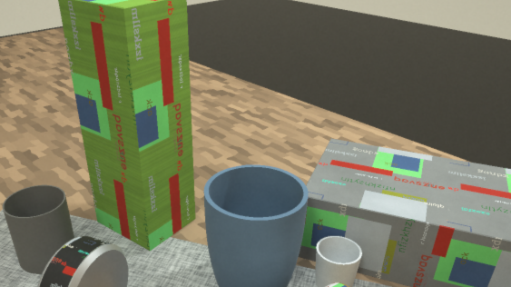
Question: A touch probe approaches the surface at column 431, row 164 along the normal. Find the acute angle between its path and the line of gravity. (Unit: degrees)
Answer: 0°

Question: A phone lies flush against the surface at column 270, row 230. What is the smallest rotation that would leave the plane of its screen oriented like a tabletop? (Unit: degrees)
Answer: 90°

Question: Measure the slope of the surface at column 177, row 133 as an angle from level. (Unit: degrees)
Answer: 90°

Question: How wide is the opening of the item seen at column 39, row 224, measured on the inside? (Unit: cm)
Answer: 5.7 centimetres

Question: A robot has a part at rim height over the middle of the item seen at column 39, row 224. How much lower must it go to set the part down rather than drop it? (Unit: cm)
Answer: 6.7 centimetres

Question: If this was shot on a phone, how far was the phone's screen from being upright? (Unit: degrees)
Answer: 26°

